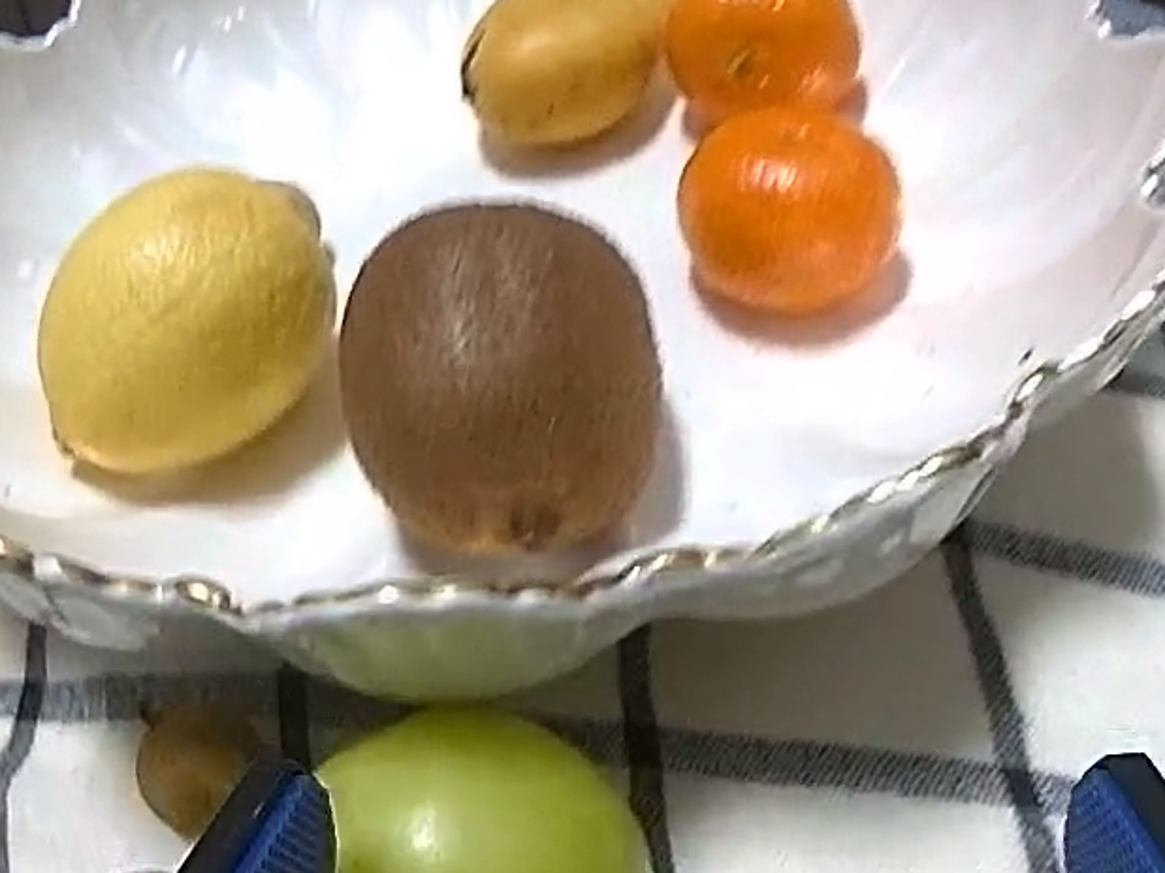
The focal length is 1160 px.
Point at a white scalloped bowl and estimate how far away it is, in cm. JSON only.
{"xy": [868, 555], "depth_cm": 14.4}
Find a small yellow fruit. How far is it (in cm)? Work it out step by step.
Position in the image: (561, 49)
Edge pixels: (475, 28), (657, 71)
Span in pixels = √((657 − 475)² + (71 − 28)²) = 187 px
Real span ≈ 4.6 cm
Depth = focal length × real span / span in pixels = 1160 × 4.6 / 187 = 28.5 cm
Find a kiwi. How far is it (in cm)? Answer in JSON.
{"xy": [495, 379], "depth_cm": 17.5}
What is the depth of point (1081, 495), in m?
0.219
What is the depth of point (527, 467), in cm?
17.6
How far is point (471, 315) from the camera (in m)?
0.178
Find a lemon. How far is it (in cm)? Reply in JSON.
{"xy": [183, 320], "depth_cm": 18.7}
